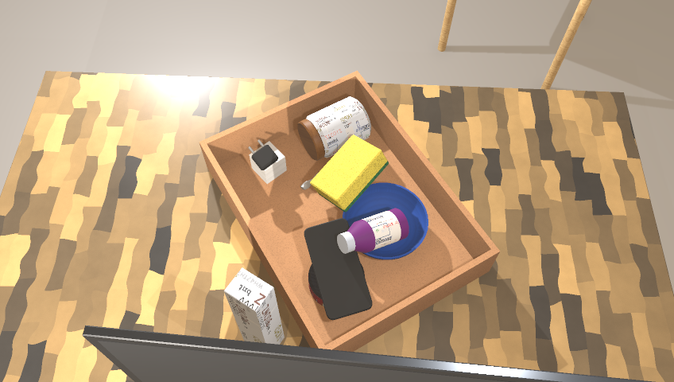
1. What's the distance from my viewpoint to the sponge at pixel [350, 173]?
~38.1 inches
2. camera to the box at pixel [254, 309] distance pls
~28.7 inches
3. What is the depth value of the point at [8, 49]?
~85.2 inches
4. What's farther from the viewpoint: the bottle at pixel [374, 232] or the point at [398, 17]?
the point at [398, 17]
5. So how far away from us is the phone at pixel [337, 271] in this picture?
~35.8 inches
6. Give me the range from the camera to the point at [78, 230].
~39.4 inches
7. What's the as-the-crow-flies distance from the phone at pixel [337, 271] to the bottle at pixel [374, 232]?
~3.1 inches
